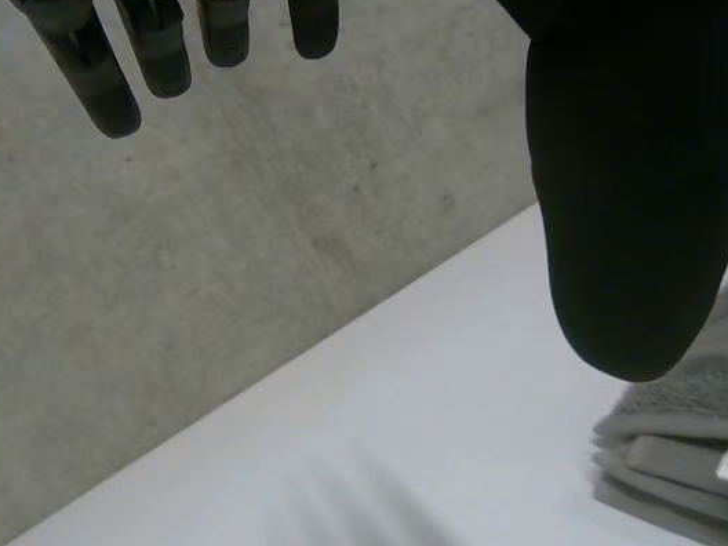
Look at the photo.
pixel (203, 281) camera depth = 66.4 cm
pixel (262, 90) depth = 67.2 cm
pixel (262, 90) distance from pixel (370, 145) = 15.8 cm
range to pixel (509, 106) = 80.0 cm
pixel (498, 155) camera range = 79.9 cm
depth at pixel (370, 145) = 72.8 cm
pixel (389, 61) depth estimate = 72.9 cm
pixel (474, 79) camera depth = 77.7 cm
